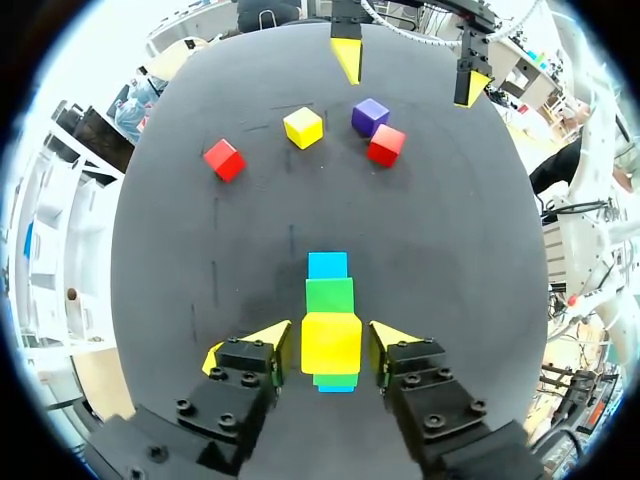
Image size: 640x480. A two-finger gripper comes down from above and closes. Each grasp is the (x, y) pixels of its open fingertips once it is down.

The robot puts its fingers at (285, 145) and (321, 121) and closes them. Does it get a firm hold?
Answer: Yes

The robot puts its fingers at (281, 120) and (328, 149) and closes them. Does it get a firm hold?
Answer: Yes

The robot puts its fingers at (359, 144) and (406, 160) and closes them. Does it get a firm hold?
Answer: Yes

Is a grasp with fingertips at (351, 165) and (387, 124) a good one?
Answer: No

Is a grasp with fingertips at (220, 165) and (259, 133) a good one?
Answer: No

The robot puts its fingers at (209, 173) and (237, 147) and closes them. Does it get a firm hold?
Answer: Yes

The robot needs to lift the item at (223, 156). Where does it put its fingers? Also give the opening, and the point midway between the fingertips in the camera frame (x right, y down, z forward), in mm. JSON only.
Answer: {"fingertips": [[210, 179], [244, 149]], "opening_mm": 52, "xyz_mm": [-116, -91, 206]}

